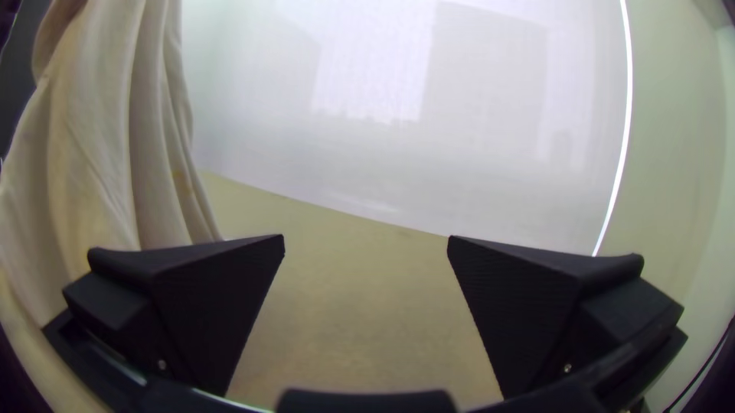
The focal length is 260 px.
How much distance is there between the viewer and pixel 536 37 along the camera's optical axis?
20.26 inches

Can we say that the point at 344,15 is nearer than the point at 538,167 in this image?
No

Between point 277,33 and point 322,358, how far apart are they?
81.4cm

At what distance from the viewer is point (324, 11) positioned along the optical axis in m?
0.646

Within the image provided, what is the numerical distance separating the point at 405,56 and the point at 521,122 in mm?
334

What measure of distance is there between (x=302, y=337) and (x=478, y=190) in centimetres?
53.1

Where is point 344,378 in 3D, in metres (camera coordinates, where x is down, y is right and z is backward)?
(0.177, -0.021, -0.178)

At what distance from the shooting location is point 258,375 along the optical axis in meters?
0.160

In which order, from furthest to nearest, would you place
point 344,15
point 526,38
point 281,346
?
point 344,15, point 526,38, point 281,346

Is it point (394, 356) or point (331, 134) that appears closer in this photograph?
point (394, 356)

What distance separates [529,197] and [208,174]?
0.866 m

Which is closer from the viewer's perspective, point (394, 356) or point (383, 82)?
point (394, 356)

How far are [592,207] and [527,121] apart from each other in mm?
321

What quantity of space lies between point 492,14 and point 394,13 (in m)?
0.264

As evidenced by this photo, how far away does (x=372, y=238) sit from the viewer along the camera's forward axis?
48.0 cm

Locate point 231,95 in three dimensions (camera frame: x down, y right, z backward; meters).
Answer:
(-0.262, -0.449, -0.755)

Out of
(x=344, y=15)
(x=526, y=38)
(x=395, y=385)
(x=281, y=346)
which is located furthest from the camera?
(x=344, y=15)

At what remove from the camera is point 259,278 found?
8.3 centimetres

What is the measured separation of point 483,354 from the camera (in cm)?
21.5

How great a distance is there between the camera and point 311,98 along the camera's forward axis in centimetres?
68.8

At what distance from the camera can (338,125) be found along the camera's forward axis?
26.75 inches

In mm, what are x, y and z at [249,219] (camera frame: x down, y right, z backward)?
(82, -223, -454)

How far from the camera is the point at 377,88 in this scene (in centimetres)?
64.2
